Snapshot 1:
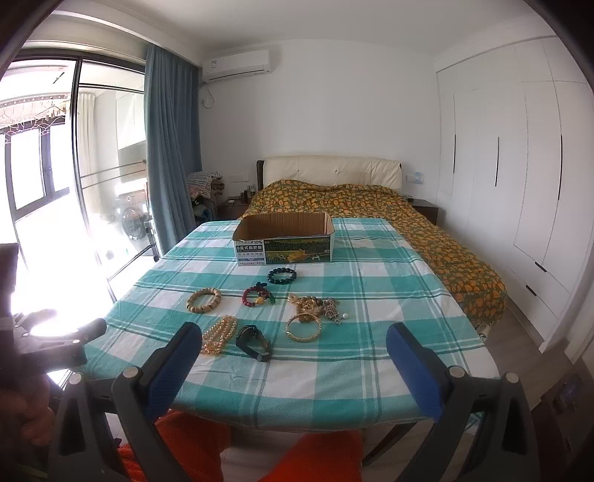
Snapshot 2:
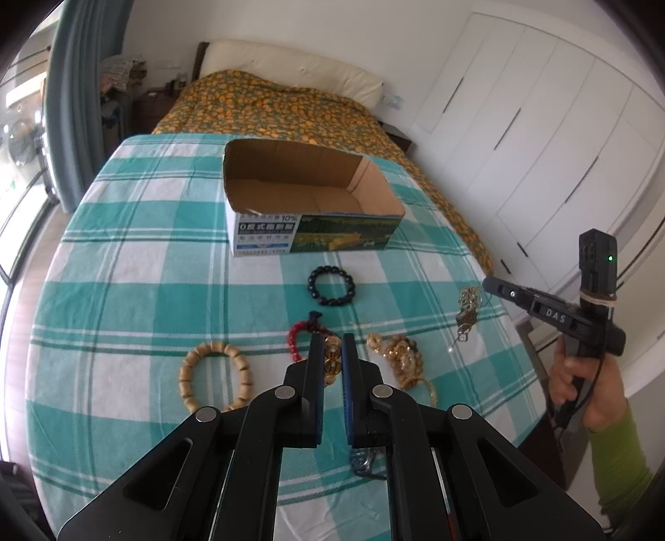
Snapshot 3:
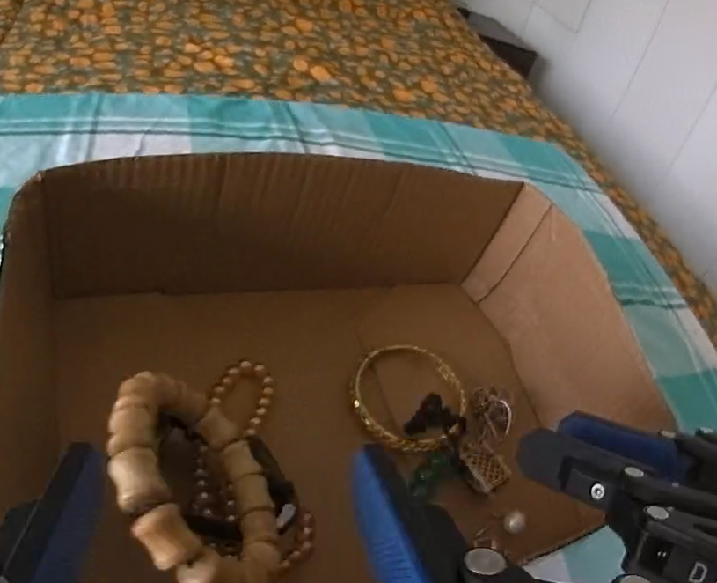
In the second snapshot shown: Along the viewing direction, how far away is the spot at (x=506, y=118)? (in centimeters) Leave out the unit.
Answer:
150
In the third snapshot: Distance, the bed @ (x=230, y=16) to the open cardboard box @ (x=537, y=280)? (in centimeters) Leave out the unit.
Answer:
139
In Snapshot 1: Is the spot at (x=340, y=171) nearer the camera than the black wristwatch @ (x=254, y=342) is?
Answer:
No.
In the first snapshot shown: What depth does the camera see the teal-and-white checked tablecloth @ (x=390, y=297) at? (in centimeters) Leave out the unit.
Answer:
49
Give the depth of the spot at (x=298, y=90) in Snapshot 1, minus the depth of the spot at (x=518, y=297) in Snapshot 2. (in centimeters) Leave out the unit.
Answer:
201
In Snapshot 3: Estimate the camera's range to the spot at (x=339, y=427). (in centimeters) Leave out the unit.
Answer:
27
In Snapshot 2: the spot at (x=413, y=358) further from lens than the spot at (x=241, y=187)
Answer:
No.
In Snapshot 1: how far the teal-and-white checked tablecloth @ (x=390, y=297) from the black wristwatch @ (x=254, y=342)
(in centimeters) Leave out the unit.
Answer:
32
